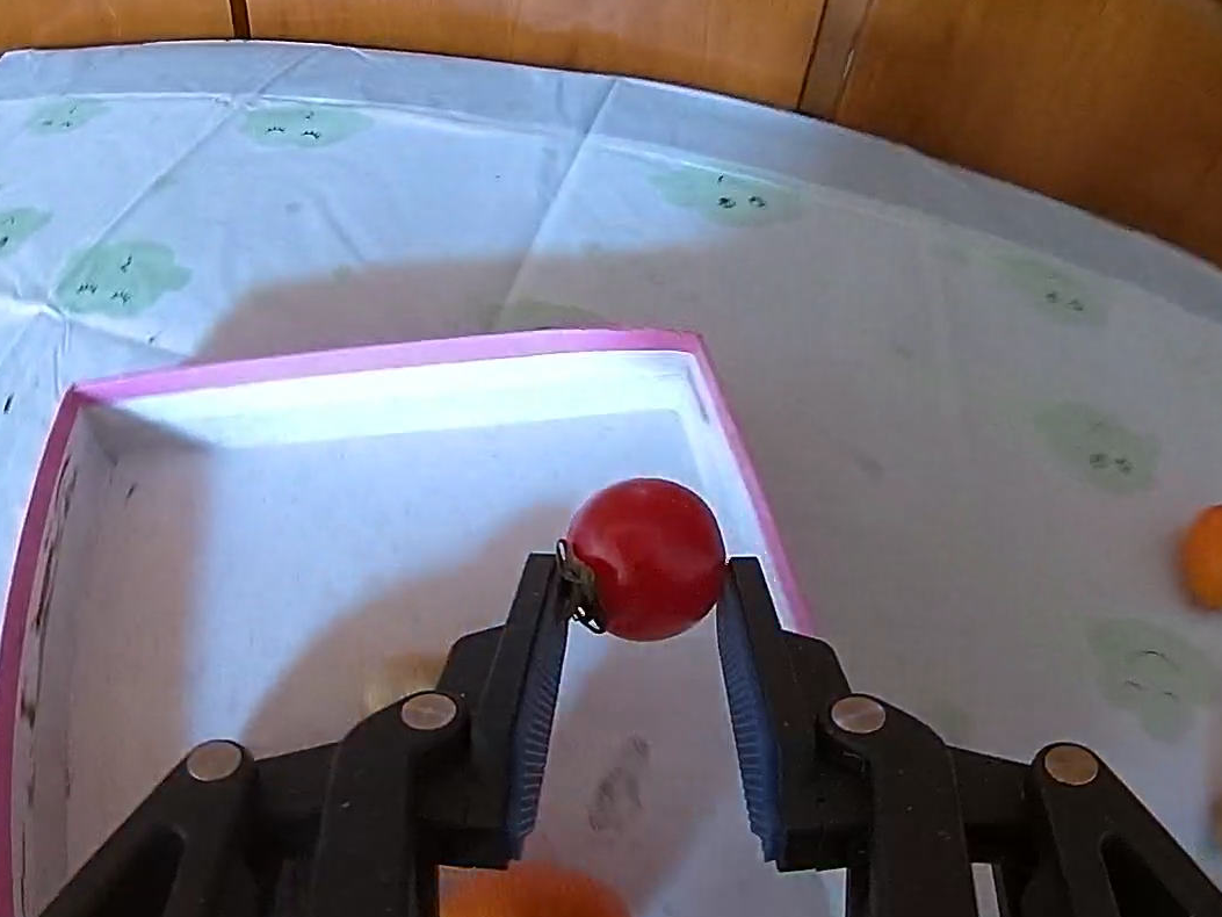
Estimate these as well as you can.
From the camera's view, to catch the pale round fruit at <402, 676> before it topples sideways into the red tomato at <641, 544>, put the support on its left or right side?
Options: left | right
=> right
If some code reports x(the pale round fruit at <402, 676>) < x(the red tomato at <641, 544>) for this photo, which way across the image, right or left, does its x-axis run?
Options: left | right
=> right
